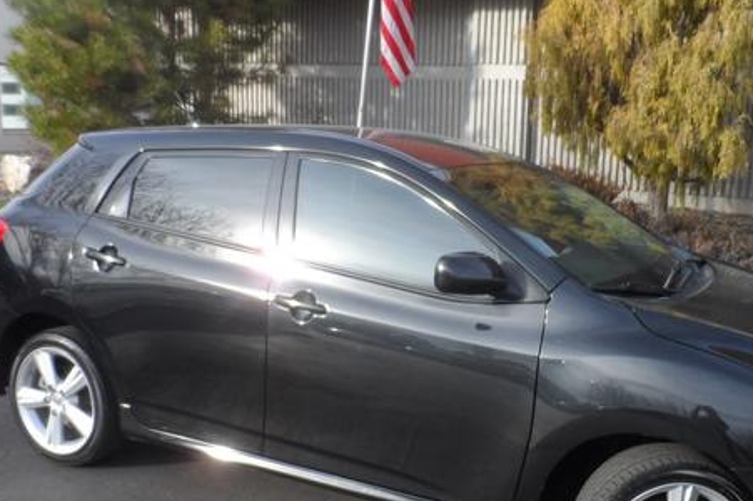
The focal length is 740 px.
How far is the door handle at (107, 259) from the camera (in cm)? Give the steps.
Opposite edges: (86, 258), (125, 258)
True size ≈ 15.3 cm
Apparent size = 125 - 86 = 39 px
Depth = focal length × true size / apparent size = 740 × 15.3 / 39 = 290.3 cm
